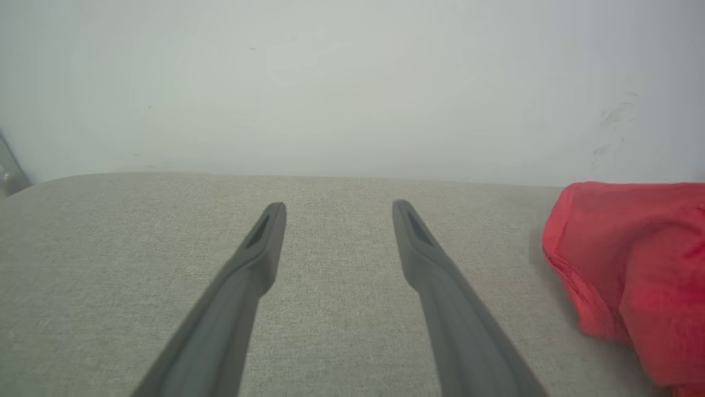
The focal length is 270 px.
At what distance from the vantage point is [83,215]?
292 mm

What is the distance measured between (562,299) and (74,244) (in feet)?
1.556

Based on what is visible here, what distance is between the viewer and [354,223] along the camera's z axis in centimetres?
31.9

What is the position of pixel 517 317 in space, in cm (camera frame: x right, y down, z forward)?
(14.4, 11.0, 22.6)

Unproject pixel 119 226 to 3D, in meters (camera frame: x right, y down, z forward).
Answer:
(-0.245, 0.040, 0.279)

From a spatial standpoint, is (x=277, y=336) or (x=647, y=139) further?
(x=647, y=139)

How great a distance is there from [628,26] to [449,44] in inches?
15.68

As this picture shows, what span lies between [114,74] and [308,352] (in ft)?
2.005

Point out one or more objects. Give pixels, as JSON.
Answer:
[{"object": "garment", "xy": [633, 259]}]

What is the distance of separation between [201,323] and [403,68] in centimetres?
56.3

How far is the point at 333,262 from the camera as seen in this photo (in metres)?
0.260

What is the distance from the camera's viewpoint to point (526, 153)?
2.162ft

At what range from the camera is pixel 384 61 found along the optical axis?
1.716 feet

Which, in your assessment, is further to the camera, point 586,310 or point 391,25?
point 391,25

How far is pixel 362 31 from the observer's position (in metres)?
0.493

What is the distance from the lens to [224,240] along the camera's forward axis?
273 millimetres

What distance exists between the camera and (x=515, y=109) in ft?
1.960
